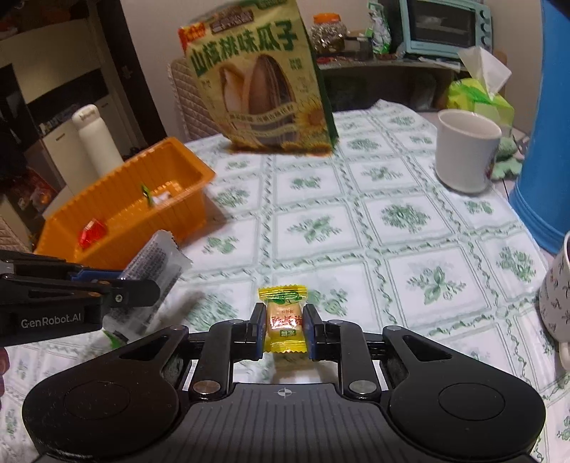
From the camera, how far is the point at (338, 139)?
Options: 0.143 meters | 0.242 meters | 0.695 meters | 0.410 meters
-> 0.410 meters
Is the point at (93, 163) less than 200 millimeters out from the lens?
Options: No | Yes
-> No
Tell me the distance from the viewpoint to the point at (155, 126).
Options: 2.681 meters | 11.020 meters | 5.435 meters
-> 2.681 meters
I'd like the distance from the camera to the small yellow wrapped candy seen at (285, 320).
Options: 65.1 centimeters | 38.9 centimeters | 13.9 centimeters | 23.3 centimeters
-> 13.9 centimeters
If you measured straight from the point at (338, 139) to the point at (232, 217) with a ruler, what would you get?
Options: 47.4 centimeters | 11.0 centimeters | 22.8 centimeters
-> 22.8 centimeters
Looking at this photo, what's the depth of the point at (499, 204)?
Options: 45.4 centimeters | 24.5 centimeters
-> 24.5 centimeters
